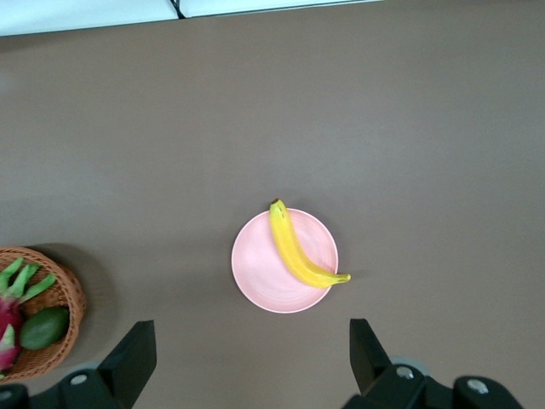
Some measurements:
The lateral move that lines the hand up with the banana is 0.053 meters right.
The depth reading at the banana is 0.596 meters.
